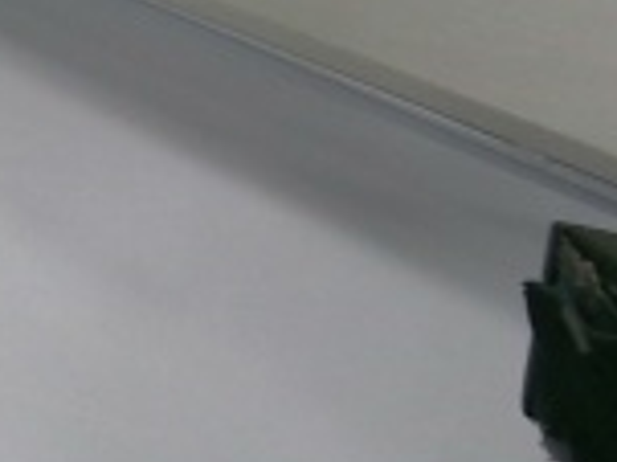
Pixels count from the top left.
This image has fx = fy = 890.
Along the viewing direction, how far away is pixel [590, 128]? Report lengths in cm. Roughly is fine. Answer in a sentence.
Pixel [590, 128] sits about 25 centimetres away.

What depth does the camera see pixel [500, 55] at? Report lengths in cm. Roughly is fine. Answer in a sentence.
I'd say 26 centimetres.

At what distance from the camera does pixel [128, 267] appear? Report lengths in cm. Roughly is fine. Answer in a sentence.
The camera is 24 centimetres from pixel [128, 267].

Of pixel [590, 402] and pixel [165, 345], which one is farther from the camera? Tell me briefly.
Looks like pixel [165, 345].

